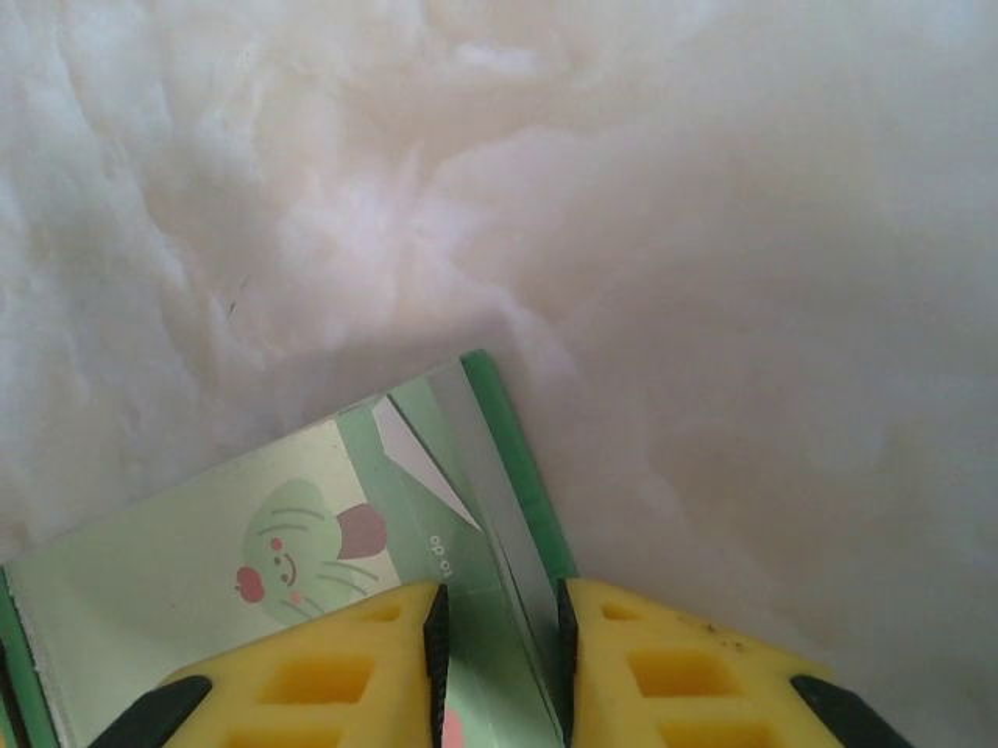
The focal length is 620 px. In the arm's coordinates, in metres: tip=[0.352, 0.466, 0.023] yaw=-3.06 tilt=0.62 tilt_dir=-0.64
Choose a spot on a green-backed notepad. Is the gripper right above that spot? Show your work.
Green-backed notepad: at (410, 486)
Where the gripper would land: (503, 612)
Error right in the image ≈ -0.015 m
Error up in the image ≈ 0.018 m
Image right, in the arm's axes = (cos(yaw), sin(yaw)) = (cos(-3.06), sin(-3.06)) = (-0.997, -0.082)
Image up, in the arm's axes = (-sin(yaw), cos(yaw)) = (0.082, -0.997)
Move = error right · image right + error up · image up = -0.015 · (-0.997, -0.082) + 0.018 · (0.082, -0.997) = (0.016, -0.017) m
New position = tip + move = (0.352, 0.466) + (0.016, -0.017) = (0.368, 0.449) m
Length of the move = √(0.016² + (-0.017)²) = 0.023 m
Lined up (within 0.02 m)? 0.023 ≥ 0.02, so no
